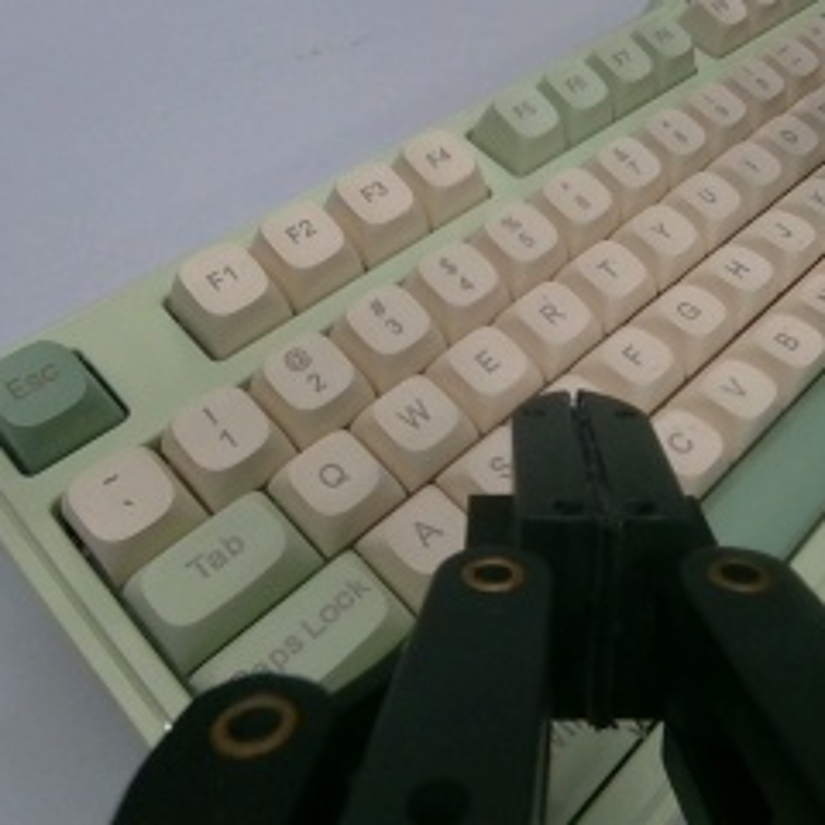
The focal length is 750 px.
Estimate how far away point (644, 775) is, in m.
0.110
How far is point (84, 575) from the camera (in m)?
0.121
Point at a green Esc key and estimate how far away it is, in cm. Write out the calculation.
Pixel: (46, 403)
Opposite edges: (13, 354), (74, 445)
Size in the image = sqrt((74 - 13)^2 + (445 - 354)^2) = 110 px
Actual size ≈ 1.9 cm
Depth = focal length * actual size / size in the image = 750 * 1.9 / 110 = 13.0 cm
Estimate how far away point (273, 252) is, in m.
0.151
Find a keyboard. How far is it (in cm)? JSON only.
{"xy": [678, 235], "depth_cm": 17.3}
